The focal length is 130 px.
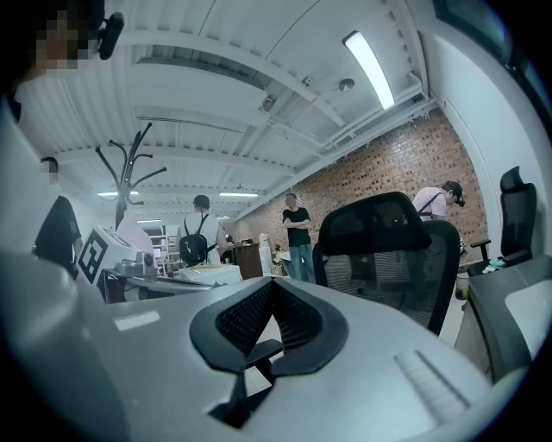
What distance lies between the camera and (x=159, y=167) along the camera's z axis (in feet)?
7.202

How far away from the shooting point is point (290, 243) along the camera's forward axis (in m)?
2.051

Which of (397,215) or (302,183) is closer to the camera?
(397,215)

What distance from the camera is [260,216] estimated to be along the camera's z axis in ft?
16.440

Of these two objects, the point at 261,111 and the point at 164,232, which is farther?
the point at 164,232

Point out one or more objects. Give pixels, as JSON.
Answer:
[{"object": "coat rack", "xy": [130, 167]}]

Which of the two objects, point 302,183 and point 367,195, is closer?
point 367,195

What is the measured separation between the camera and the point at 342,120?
1706 millimetres

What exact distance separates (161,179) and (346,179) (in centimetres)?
429.7

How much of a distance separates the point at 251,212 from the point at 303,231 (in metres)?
3.812

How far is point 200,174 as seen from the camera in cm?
289.6

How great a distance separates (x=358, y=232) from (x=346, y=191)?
2322mm

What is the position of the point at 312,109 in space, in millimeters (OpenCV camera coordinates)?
(554, -1616, 1608)

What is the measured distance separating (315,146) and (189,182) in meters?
3.279

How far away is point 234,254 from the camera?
1.969 metres

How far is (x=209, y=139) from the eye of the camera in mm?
1897

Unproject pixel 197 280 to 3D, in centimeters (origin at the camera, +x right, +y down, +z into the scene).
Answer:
(-38.8, 32.3, 55.2)

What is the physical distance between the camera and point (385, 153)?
167.9cm
